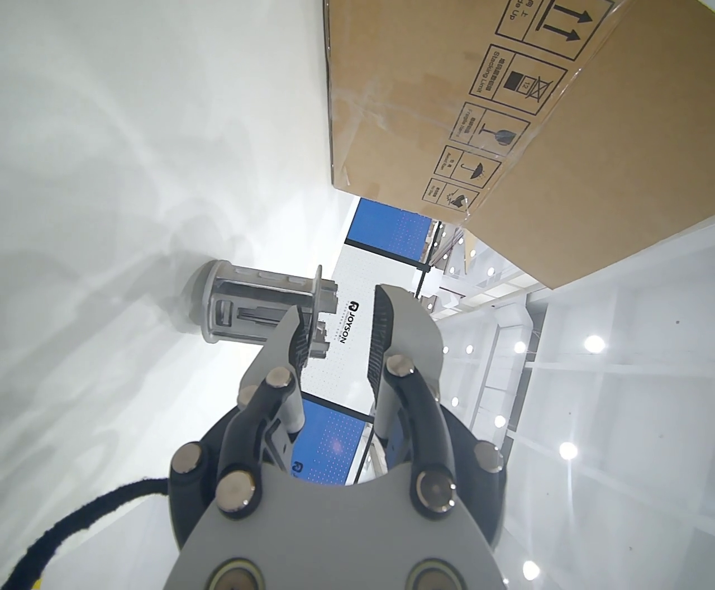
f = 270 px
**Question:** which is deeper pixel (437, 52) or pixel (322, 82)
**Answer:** Pixel (322, 82) is further away.

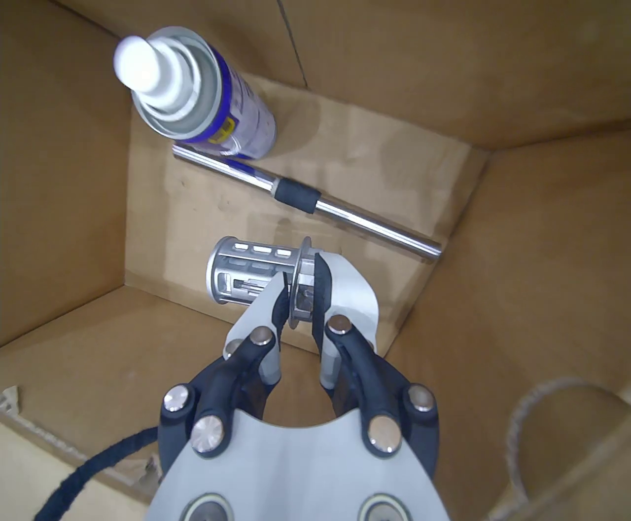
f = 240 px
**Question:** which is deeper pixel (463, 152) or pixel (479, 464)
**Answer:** Pixel (463, 152) is further away.

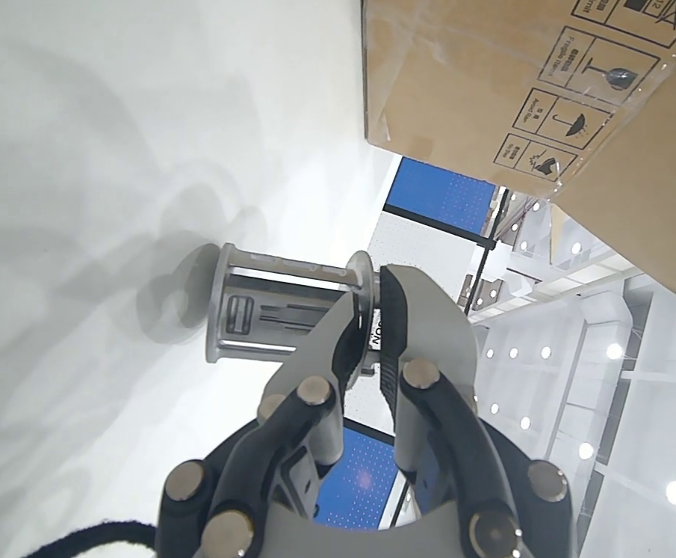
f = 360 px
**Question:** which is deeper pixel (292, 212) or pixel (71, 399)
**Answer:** Pixel (292, 212) is further away.

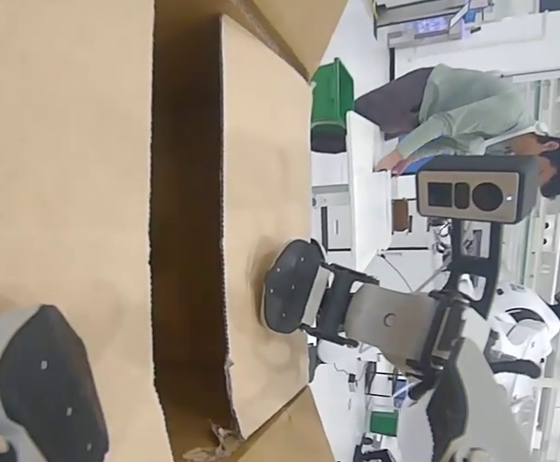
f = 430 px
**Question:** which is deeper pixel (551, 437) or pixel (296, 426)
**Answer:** Pixel (551, 437) is further away.

